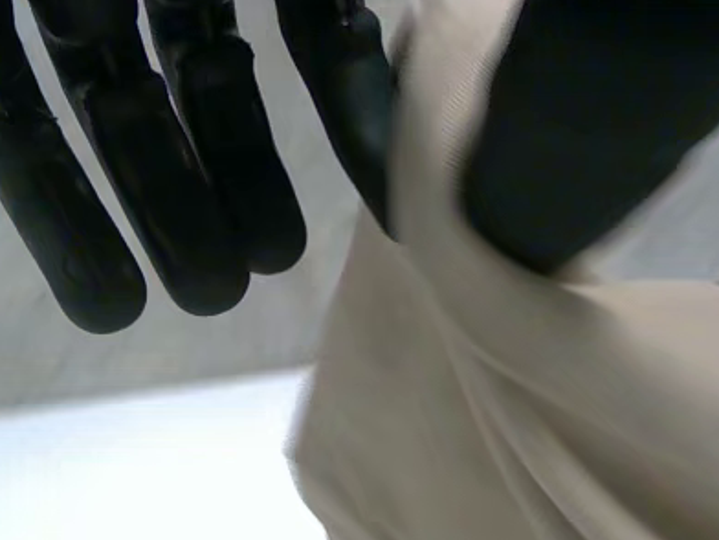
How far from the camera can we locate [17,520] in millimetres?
421

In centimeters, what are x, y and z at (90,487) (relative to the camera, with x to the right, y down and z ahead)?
(-18.3, 14.8, 46.7)

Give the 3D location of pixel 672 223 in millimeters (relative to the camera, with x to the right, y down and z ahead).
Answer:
(366, -53, 884)

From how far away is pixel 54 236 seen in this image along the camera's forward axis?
0.390 ft

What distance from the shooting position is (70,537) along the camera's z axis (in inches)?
15.88

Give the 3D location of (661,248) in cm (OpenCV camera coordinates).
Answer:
(35.4, -2.3, 88.3)

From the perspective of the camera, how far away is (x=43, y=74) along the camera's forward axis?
0.60m

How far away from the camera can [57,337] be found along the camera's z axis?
0.64m

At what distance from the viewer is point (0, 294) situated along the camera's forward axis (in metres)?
0.61

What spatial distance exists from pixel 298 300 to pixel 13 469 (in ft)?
1.03

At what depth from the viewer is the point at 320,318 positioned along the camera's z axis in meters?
0.73

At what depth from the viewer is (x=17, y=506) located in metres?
0.44

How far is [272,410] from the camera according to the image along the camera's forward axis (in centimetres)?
61.3
